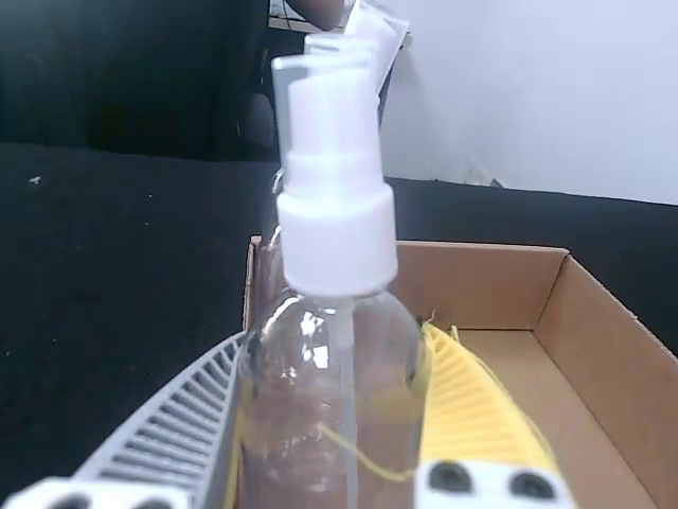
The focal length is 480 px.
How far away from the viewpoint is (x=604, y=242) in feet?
1.308

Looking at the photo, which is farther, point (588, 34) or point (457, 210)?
point (588, 34)

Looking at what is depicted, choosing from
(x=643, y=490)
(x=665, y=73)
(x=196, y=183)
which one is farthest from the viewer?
(x=665, y=73)

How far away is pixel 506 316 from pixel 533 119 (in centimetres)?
103.5

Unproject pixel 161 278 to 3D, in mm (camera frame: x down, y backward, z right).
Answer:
(18, -273, -93)

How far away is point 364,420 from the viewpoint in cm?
9.9

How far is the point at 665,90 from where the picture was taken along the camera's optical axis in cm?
79.8

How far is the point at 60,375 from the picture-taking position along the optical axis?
20.6 cm

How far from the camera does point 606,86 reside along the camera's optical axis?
93.1cm

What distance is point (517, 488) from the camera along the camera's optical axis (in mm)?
73

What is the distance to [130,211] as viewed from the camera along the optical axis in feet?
1.072

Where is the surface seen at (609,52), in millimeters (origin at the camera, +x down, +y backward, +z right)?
(-374, -924, 547)

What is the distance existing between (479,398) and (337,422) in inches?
1.15

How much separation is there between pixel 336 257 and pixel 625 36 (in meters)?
1.042

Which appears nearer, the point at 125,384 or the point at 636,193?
the point at 125,384

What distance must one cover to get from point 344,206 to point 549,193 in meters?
0.434

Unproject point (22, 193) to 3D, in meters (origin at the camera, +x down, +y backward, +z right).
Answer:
(-0.036, -0.326, -0.204)

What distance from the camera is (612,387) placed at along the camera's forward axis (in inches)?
8.53

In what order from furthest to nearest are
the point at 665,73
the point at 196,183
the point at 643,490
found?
the point at 665,73
the point at 196,183
the point at 643,490

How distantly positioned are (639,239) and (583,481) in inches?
11.19

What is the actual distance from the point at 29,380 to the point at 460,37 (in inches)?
60.60

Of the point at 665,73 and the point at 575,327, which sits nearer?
the point at 575,327

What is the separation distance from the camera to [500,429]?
0.291 feet
